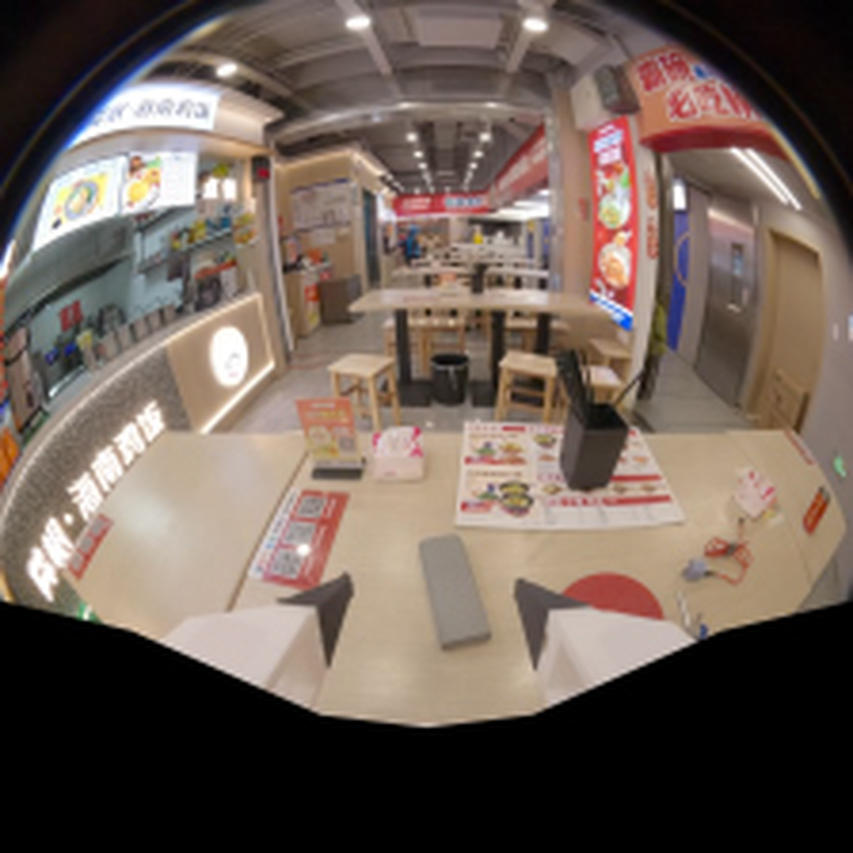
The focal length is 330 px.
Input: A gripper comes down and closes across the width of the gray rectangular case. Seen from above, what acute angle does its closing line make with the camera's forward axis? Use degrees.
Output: 81 degrees
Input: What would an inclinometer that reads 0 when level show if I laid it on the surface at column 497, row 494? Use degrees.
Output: 1 degree
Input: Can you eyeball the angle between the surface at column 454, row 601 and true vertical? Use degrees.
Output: 88 degrees
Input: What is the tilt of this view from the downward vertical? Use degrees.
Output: 57 degrees
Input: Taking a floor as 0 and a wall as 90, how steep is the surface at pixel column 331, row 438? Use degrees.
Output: 90 degrees
